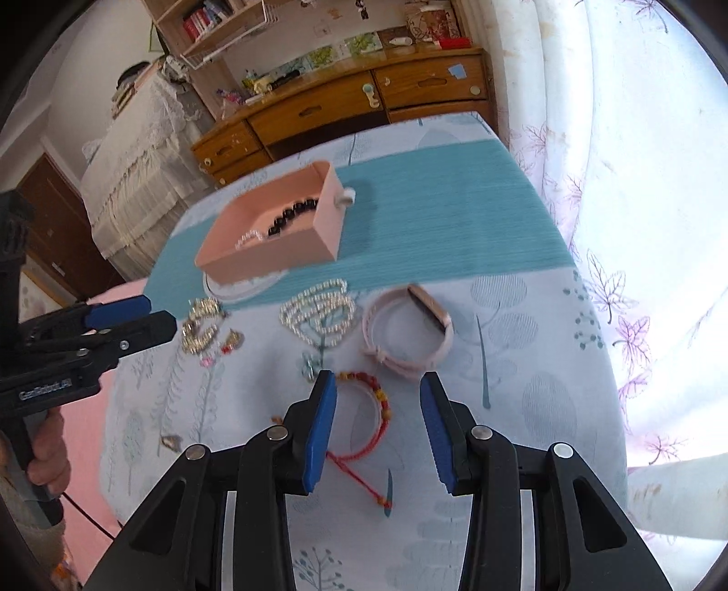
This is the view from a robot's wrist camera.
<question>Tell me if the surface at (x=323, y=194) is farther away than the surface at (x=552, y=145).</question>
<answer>No</answer>
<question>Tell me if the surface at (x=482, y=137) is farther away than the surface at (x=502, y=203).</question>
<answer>Yes</answer>
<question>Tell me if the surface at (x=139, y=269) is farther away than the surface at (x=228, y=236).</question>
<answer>Yes</answer>
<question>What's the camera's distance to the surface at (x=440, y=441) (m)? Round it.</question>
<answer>Roughly 0.08 m</answer>
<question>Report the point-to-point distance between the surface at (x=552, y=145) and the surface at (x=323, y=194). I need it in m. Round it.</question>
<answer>Roughly 0.39 m</answer>
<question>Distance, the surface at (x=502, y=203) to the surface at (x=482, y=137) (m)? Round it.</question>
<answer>Roughly 0.16 m</answer>
